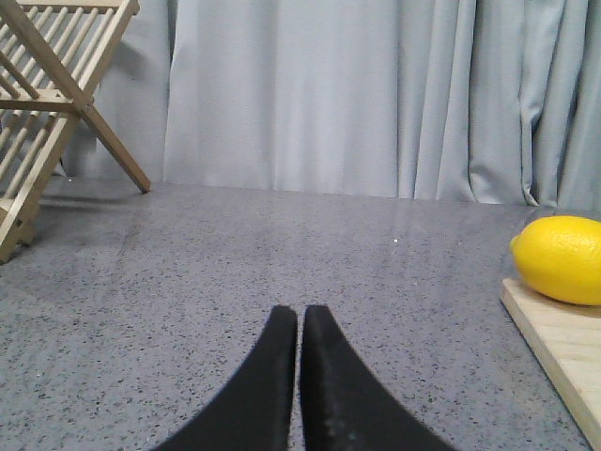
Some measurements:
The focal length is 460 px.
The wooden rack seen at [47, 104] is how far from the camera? 20.0 inches
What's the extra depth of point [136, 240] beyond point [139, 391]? 9.2 inches
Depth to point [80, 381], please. 10.9 inches
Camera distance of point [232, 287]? 15.8 inches
